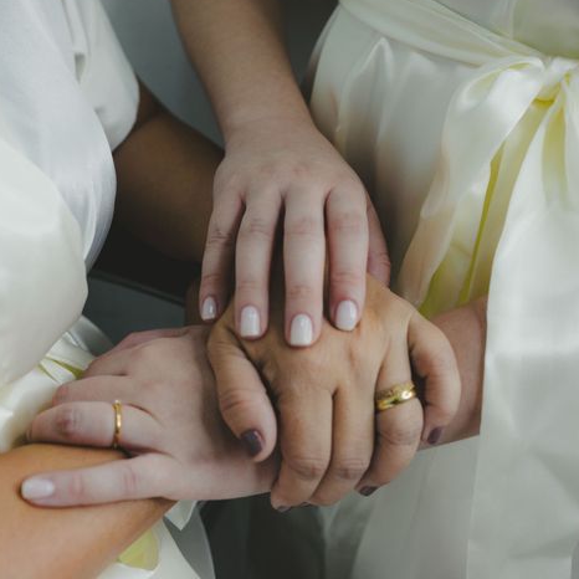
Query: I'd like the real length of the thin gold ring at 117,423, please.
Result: 1.8 centimetres.
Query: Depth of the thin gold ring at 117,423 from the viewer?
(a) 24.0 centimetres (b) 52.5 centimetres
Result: b
